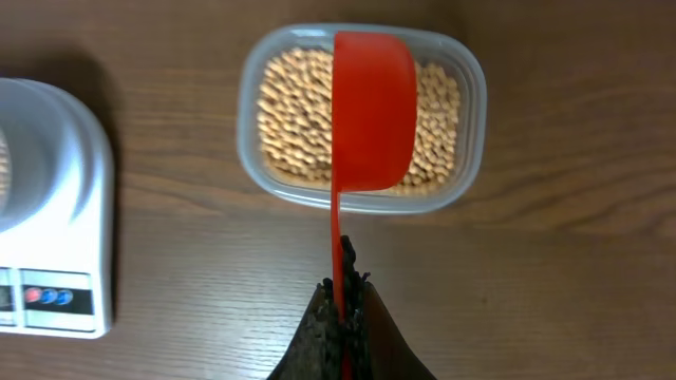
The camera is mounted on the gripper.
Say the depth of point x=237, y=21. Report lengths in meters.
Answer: 0.298 m from the camera.
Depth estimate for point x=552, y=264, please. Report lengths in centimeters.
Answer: I'd say 28.7 cm.
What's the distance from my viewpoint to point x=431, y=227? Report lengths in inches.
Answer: Depth: 11.5 in.
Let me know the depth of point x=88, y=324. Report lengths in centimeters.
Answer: 29.8 cm, roughly.
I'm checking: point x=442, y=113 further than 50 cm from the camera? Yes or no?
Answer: no
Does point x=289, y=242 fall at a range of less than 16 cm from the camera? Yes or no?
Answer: no
